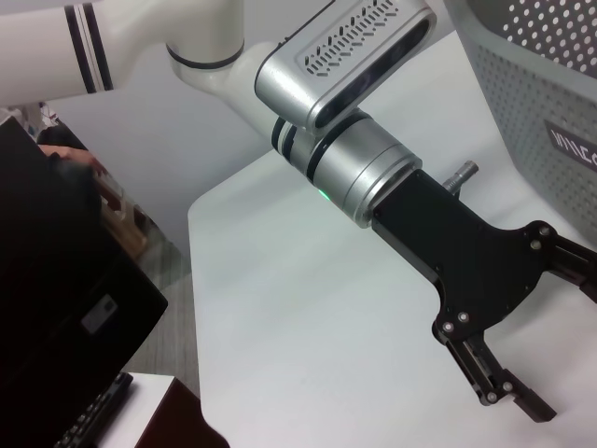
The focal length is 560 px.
- i need the depth for the point at (145, 380)
a. 1974mm
b. 916mm
- b
- Which is further off, the point at (237, 285) or the point at (40, 212)?
a. the point at (237, 285)
b. the point at (40, 212)
- b
- How far from the camera would you say the dark screen at (66, 308) is?
a. 741mm
b. 358mm
- a
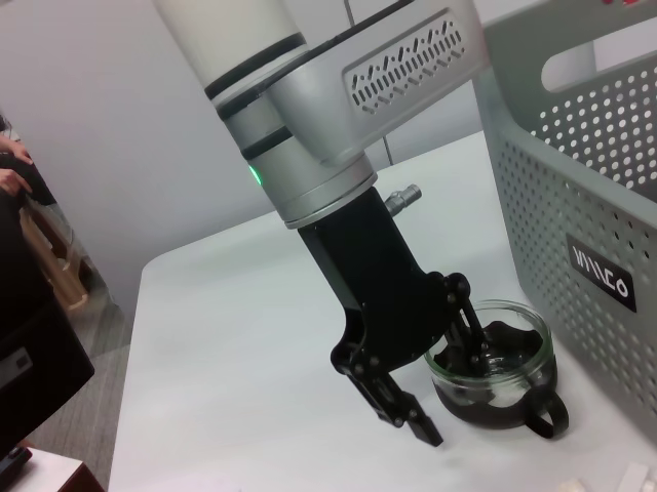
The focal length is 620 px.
- i need the depth for the teacup at (503, 370)
a. 617mm
b. 375mm
- b
- Which is further off, the point at (393, 177) or the point at (40, 224)?
a. the point at (393, 177)
b. the point at (40, 224)
- b
- How far from the camera would you say the point at (290, 41) is?
a. 445mm
b. 1154mm
c. 717mm
d. 277mm
- d
